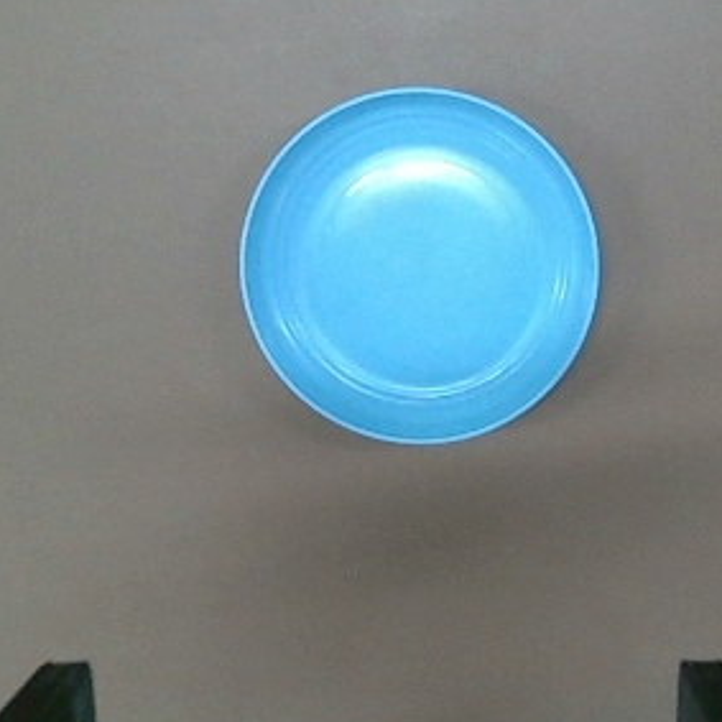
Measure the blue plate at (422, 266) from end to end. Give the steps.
Physical size ≈ 19.7 cm
Edges: (241, 267), (600, 267)
Size in pixels = 600 - 241 = 359 px
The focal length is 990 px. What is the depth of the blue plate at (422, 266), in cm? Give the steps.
Depth = focal length × physical size / size in pixels = 990 × 19.7 / 359 = 54.3 cm
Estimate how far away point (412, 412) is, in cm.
56.2
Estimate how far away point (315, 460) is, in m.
0.581
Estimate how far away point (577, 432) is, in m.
0.577
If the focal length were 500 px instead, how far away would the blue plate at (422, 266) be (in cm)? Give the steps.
Depth = focal length × physical size / size in pixels = 500 × 19.7 / 359 = 27.4 cm
